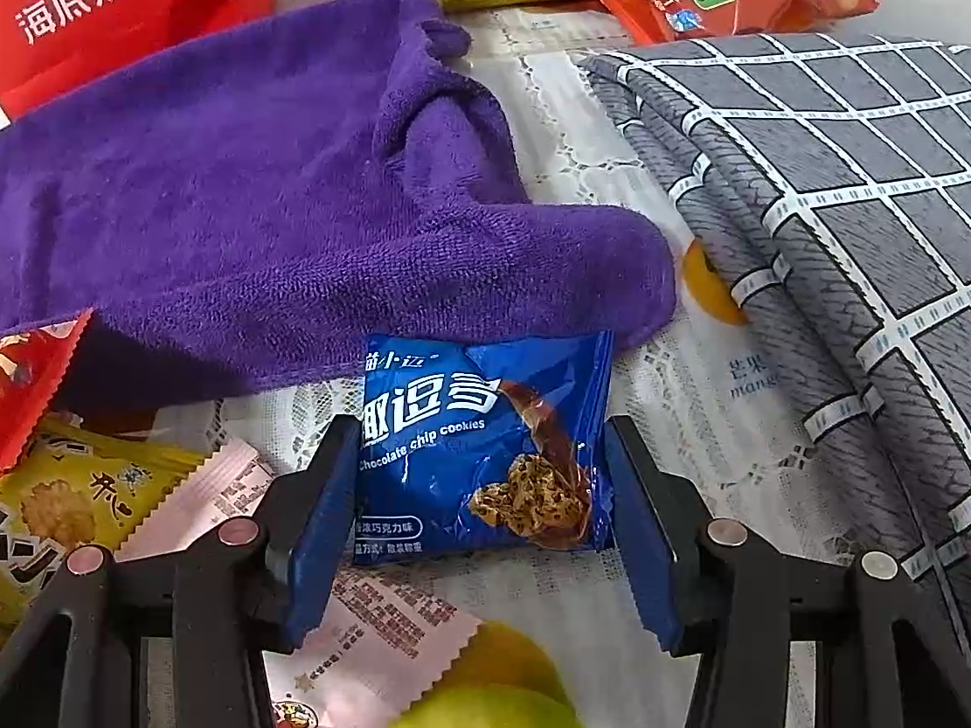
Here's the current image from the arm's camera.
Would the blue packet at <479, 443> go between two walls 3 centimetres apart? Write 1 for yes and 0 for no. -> 0
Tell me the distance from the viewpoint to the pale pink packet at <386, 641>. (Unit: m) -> approximately 0.086 metres
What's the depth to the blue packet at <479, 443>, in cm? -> approximately 10.4 centimetres
